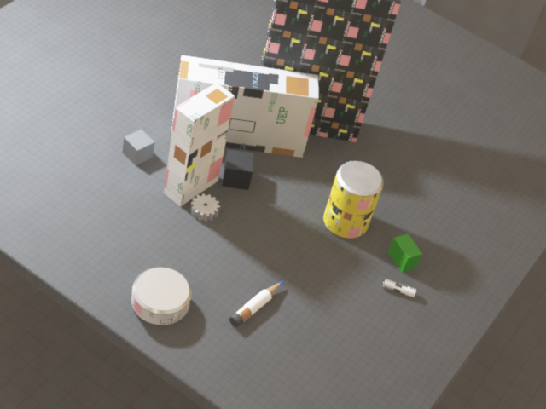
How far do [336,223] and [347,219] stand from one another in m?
0.024

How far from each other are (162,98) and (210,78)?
0.180 m

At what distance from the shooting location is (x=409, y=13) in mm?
2131

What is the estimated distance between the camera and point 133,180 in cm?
169.6

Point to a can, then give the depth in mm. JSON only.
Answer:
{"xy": [161, 296], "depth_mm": 1508}

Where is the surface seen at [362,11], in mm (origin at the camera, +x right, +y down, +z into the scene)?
(139, -301, 1640)

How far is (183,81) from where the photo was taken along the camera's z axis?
167.6cm

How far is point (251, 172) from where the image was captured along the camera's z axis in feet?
5.559

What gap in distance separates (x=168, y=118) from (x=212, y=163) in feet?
0.584

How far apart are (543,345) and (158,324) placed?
4.207ft

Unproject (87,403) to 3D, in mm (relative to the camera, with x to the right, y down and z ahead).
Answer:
(-385, 413, 2183)

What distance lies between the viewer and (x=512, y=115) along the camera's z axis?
1.970m

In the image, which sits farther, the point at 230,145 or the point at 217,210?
the point at 230,145

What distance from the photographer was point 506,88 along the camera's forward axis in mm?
2021

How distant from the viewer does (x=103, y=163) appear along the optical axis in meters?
1.710

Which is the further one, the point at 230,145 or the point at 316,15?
the point at 230,145

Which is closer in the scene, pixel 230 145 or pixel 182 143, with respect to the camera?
pixel 182 143

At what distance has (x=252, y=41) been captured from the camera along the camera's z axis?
1985 mm
